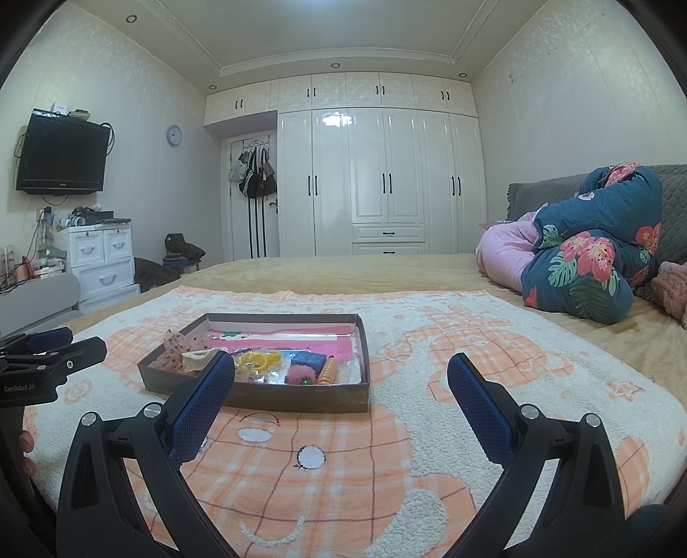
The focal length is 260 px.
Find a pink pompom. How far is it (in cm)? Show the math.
Pixel: (301, 374)
Endpoints: (286, 375), (317, 375)
Apparent size = 317 − 286 = 31 px
True size ≈ 3.5 cm
Depth = focal length × true size / apparent size = 260 × 3.5 / 31 = 29.4 cm
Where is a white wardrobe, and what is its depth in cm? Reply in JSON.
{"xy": [378, 180], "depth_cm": 267.1}
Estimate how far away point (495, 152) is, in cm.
224.1
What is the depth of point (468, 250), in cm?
275.4
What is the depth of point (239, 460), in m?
0.18
